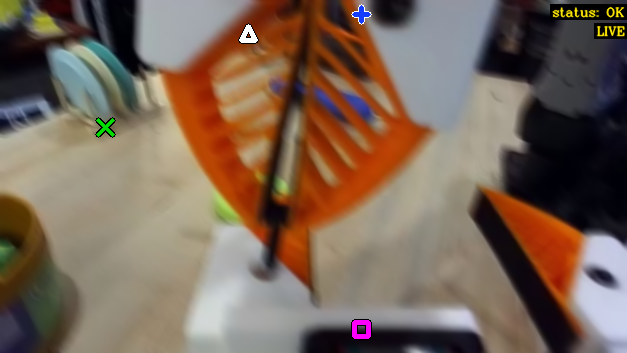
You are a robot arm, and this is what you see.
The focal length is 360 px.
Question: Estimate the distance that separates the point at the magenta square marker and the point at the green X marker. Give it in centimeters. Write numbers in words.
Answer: Fifty-seven centimetres

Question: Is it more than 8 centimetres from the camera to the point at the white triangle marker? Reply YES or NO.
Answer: YES

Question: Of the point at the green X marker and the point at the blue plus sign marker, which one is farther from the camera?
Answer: The point at the green X marker

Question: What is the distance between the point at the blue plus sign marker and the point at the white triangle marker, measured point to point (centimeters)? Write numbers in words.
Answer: Four centimetres

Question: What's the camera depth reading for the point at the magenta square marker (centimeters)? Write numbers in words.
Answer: Eight centimetres

